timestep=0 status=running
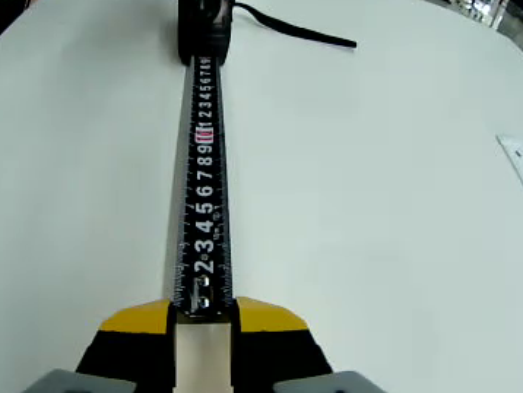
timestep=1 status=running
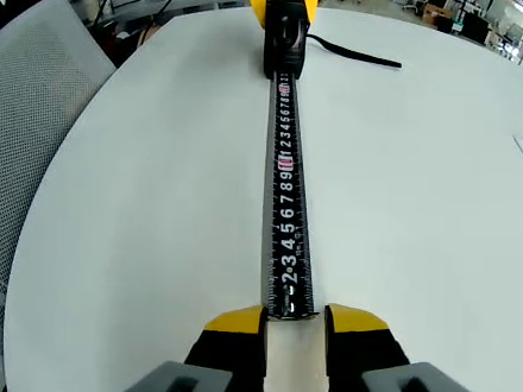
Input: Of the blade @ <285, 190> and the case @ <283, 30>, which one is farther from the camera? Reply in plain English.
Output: Comparing the blade @ <285, 190> and the case @ <283, 30>, the more distant object is the case.
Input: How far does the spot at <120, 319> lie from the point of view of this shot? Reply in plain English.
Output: From where the picture was taken, the spot at <120, 319> is about 127 millimetres away.
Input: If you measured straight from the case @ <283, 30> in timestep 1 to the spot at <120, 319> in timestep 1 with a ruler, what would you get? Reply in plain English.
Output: The real-world distance between the case @ <283, 30> in timestep 1 and the spot at <120, 319> in timestep 1 is approximately 282 millimetres.
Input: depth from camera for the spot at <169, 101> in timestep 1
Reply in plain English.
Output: The depth at the spot at <169, 101> in timestep 1 is 244 millimetres.
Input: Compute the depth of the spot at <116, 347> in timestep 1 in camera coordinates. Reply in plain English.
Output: The camera is separated from the spot at <116, 347> in timestep 1 by 116 millimetres.
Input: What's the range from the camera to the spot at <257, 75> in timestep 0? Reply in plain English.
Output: The spot at <257, 75> in timestep 0 sits 244 millimetres from the camera.
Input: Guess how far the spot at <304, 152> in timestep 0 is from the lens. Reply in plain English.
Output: The estimated depth of the spot at <304, 152> in timestep 0 from the camera is 203 millimetres.
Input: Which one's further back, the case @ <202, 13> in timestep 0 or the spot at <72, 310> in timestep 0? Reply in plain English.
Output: Comparing the case @ <202, 13> in timestep 0 with the spot at <72, 310> in timestep 0, the object at greater depth is the case @ <202, 13> in timestep 0.
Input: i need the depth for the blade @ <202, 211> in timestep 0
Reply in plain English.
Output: The blade @ <202, 211> in timestep 0 lies at roughly 149 millimetres from the camera.
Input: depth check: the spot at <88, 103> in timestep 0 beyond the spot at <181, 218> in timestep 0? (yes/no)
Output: yes
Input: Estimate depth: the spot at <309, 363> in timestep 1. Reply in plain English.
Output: In camera coordinates, the spot at <309, 363> in timestep 1 has a depth of 111 millimetres.
